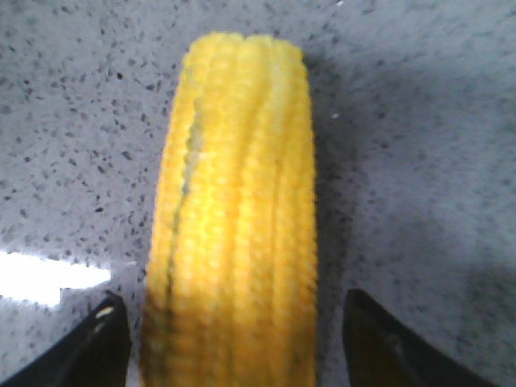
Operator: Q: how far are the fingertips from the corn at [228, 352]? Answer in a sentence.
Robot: The distance from the fingertips to the corn at [228, 352] is 1.2 centimeters.
